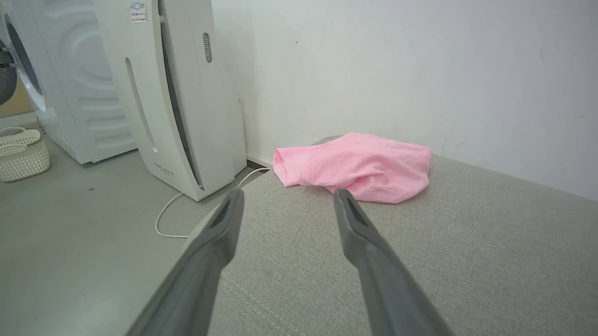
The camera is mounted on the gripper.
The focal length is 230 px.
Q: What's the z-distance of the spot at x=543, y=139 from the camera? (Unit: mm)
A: Somewhere near 501mm.
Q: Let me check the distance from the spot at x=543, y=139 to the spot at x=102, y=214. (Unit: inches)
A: Close to 55in.
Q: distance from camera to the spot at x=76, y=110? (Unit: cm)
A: Around 104cm.
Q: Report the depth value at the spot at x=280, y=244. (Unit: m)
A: I'd estimate 0.29m.
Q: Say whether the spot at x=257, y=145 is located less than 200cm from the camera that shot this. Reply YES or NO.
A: YES.
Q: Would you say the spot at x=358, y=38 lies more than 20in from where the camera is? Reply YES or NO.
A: YES.
